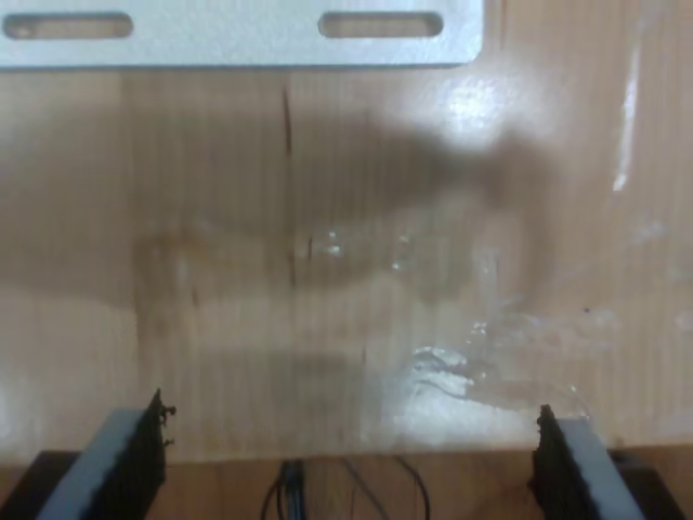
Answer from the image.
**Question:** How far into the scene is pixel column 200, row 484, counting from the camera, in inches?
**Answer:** 7.7 in.

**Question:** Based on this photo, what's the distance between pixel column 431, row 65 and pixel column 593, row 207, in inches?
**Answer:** 2.4 in.

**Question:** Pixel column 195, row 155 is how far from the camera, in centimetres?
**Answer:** 17.5 cm.

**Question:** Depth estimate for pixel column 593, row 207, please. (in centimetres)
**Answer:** 18.8 cm.

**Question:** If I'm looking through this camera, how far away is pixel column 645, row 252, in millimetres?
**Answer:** 192 mm.

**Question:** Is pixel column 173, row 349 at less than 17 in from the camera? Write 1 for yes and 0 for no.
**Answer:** 1

